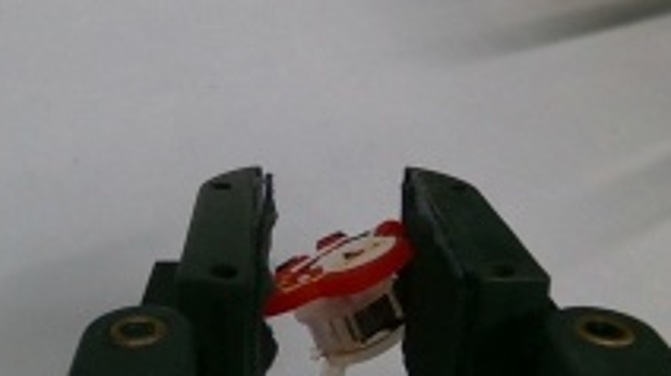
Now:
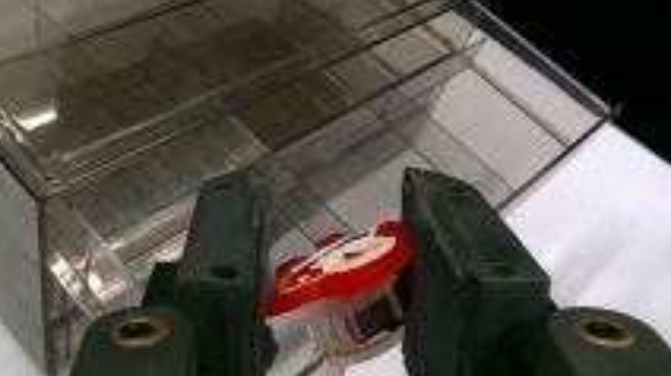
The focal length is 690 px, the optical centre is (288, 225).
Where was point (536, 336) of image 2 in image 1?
on the gripper
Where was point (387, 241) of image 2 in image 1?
on the gripper
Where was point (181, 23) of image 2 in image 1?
out of view
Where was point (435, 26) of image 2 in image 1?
out of view
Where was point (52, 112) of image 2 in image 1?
out of view
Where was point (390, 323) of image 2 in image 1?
on the gripper
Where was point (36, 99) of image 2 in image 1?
out of view
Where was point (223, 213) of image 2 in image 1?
on the gripper
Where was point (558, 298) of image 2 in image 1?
out of view
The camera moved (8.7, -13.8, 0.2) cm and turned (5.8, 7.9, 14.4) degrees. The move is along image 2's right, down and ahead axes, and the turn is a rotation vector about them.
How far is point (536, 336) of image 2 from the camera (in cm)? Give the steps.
In image 1: it moves with the camera, so can't triangulate
Depth by eye ≈ 7.6 cm
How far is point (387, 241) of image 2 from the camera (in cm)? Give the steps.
In image 1: it moves with the camera, so can't triangulate
Depth by eye ≈ 10.1 cm
